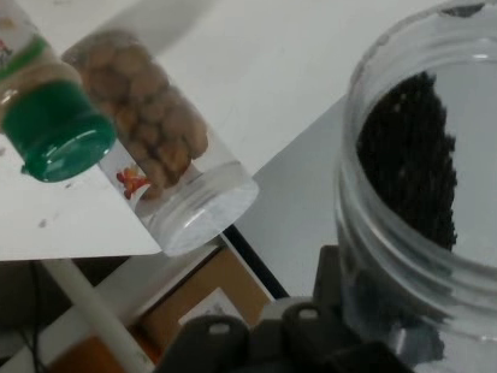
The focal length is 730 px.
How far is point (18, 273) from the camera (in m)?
1.361
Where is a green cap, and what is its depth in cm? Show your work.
Location: (58, 132)
Edge pixels: (38, 87), (79, 173)
Size in the image = √((79 − 38)² + (173 − 87)²) = 95 px
Actual size ≈ 3.7 cm
Distance from the camera = focal length × actual size / size in the image = 730 × 3.7 / 95 = 28.4 cm
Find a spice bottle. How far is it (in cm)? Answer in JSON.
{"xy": [34, 100], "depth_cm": 27.3}
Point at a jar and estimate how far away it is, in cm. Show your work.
Location: (176, 172)
Edge pixels: (77, 43), (221, 231)
Size in the image = √((221 − 77)² + (231 − 43)²) = 237 px
Actual size ≈ 13.3 cm
Distance from the camera = focal length × actual size / size in the image = 730 × 13.3 / 237 = 41.0 cm
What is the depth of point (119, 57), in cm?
41.5
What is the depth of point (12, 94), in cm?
27.3
